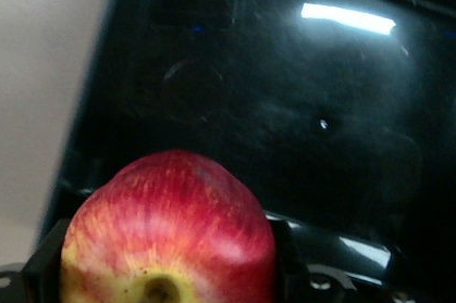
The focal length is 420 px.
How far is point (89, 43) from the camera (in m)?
0.31
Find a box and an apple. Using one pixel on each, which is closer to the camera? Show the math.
Box: at (305, 77), depth ~ 30.9 cm
Apple: at (170, 251), depth ~ 11.7 cm
Compare the depths: 11.7 < 30.9
Closer to the camera: apple
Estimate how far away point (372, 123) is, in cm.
31.6
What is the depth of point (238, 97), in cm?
31.1
